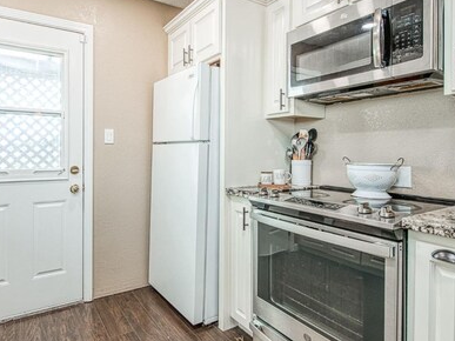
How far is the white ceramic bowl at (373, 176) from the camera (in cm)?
166.6
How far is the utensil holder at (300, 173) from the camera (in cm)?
221.1
